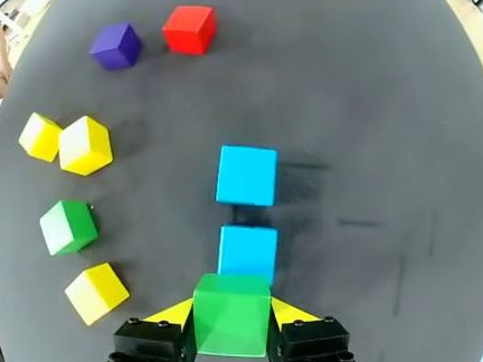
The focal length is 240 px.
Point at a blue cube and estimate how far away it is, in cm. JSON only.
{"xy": [248, 168], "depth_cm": 12.1}
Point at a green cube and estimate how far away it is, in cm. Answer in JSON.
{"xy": [230, 304], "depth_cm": 8.6}
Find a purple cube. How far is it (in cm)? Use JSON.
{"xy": [116, 45], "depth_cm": 12.8}
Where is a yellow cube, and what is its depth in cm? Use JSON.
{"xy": [96, 291], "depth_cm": 12.3}
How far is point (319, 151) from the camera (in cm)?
14.8
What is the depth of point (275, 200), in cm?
14.9
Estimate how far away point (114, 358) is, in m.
0.060
